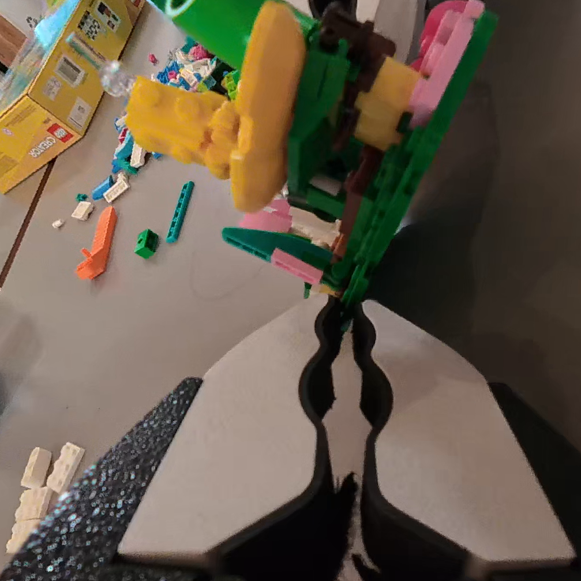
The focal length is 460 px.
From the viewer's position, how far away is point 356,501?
14.2 cm

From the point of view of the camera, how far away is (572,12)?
0.613 feet

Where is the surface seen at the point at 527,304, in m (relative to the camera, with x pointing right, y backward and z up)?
(0.075, -0.138, -0.005)

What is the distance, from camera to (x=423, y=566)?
0.208 feet

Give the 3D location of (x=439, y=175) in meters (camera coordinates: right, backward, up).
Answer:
(0.062, -0.190, 0.046)

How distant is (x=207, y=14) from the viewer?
91 mm

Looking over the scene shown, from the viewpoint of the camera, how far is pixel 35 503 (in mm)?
257

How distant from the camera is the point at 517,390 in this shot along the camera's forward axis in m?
0.127

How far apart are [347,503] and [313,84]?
0.120 metres

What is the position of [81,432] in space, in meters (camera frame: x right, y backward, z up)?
(-0.115, -0.270, -0.082)

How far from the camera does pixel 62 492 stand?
0.815 feet

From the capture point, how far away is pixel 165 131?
103 millimetres

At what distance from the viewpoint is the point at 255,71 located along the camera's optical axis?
0.083 m
